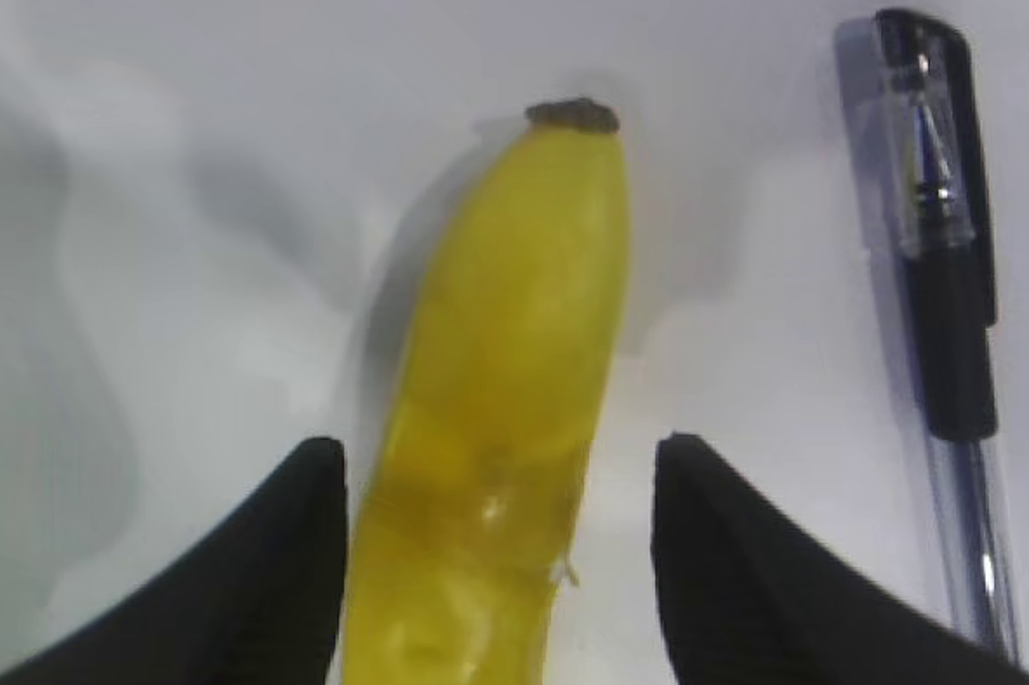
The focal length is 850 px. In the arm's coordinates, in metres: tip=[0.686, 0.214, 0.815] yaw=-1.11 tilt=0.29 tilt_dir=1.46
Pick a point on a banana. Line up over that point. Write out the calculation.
Banana: at (508, 407)
Spot straight below the gripper: (507, 479)
Offset right in the picture ~ 0.000 m
Offset up in the picture ~ 0.010 m
Picture right, in the arm's axes = (cos(yaw), sin(yaw)) = (cos(-1.11), sin(-1.11)) = (0.445, -0.896)
Picture up, in the arm's axes = (-sin(yaw), cos(yaw)) = (0.896, 0.445)
Move = offset right * picture right + offset up * picture up = 0.000 * (0.445, -0.896) + 0.010 * (0.896, 0.445) = (0.009, 0.004) m
Target = tip + move = (0.686, 0.214) + (0.009, 0.004) = (0.695, 0.218) m
Distance to move = sqrt(0.009**2 + 0.004**2) = 0.010 m
Already lined up (within 0.02 m)? 0.010 < 0.02, so yes
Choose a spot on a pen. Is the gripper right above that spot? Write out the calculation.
Pen: at (942, 336)
Spot straight below the gripper: (507, 479)
Offset right in the picture ~ 0.063 m
Offset up in the picture ~ 0.018 m
Picture right, in the arm's axes = (cos(yaw), sin(yaw)) = (cos(-1.11), sin(-1.11)) = (0.445, -0.896)
Picture up, in the arm's axes = (-sin(yaw), cos(yaw)) = (0.896, 0.445)
Move = offset right * picture right + offset up * picture up = 0.063 * (0.445, -0.896) + 0.018 * (0.896, 0.445) = (0.044, -0.048) m
Target = tip + move = (0.686, 0.214) + (0.044, -0.048) = (0.730, 0.166) m
Distance to move = sqrt(0.044**2 + (-0.048)**2) = 0.065 m
Lined up (within 0.02 m)? 0.065 >= 0.02, so no
